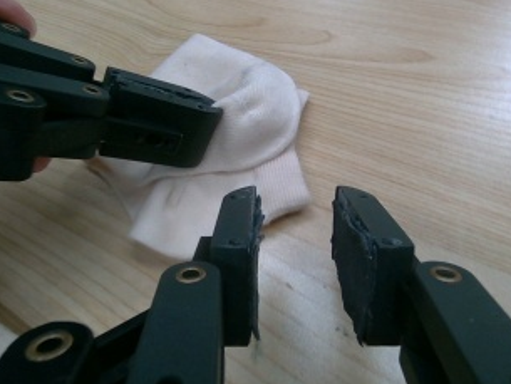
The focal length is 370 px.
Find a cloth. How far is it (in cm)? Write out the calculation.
Location: (170, 197)
Edge pixels: (151, 248), (279, 69)
Apparent size = sqrt((279 - 151)^2 + (248 - 69)^2) = 220 px
True size ≈ 9.1 cm
Distance = focal length * true size / apparent size = 370 * 9.1 / 220 = 15.3 cm
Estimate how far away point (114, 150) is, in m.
0.122
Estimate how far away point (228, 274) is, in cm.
7.2
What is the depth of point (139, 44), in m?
0.210
